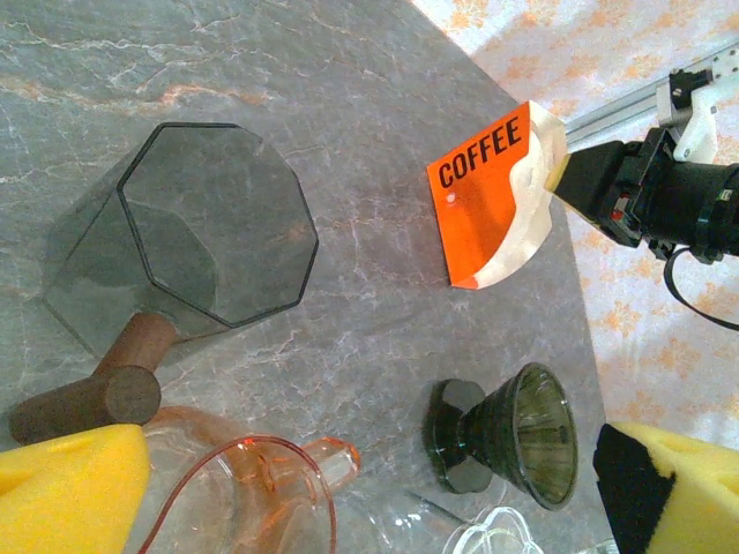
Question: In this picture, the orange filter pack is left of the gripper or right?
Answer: right

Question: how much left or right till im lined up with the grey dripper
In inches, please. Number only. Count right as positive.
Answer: 3.2

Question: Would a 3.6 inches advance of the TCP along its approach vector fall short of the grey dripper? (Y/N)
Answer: Y.

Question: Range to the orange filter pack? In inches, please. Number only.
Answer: 16.1

